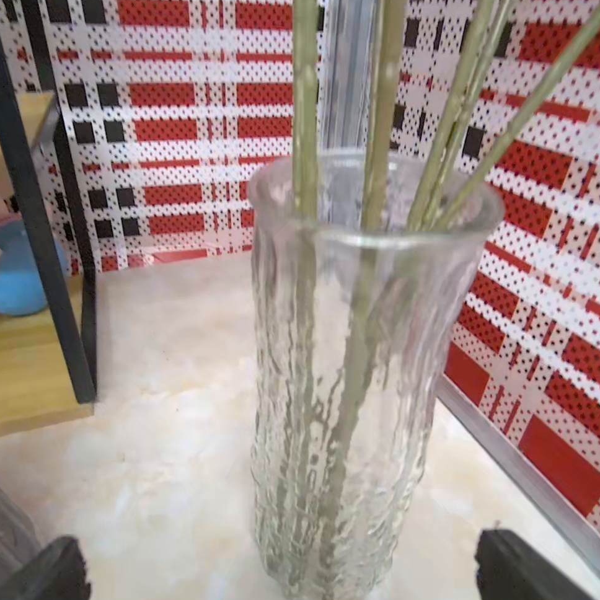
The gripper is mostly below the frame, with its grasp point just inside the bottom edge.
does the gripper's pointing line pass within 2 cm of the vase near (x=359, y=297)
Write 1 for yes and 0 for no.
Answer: 0
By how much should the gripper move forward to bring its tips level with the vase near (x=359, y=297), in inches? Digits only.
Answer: 1.7
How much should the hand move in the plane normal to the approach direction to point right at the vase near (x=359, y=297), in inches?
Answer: right by 0.8; up by 1.7
